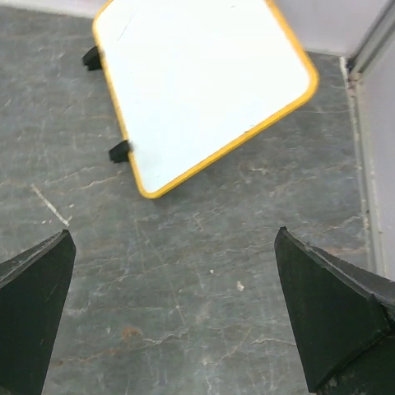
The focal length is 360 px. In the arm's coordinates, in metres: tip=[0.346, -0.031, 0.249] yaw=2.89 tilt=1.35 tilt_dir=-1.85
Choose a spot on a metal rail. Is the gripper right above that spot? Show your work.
Metal rail: pixel (362, 165)
Where the gripper would land: (157, 319)
Gap right in the image ~ 0.266 m
Gap up in the image ~ 0.197 m
Image right, in the arm's axes = (cos(yaw), sin(yaw)) = (cos(2.89), sin(2.89)) = (-0.969, 0.249)
Image up, in the arm's axes = (-sin(yaw), cos(yaw)) = (-0.249, -0.969)
Move = gap right * image right + gap up * image up = 0.266 * (-0.969, 0.249) + 0.197 * (-0.249, -0.969) = (-0.307, -0.125) m
New position = tip + move = (0.346, -0.031) + (-0.307, -0.125) = (0.039, -0.156) m
Distance to move = sqrt((-0.307)**2 + (-0.125)**2) = 0.331 m
Lined up (within 0.02 m)? 0.331 >= 0.02, so no
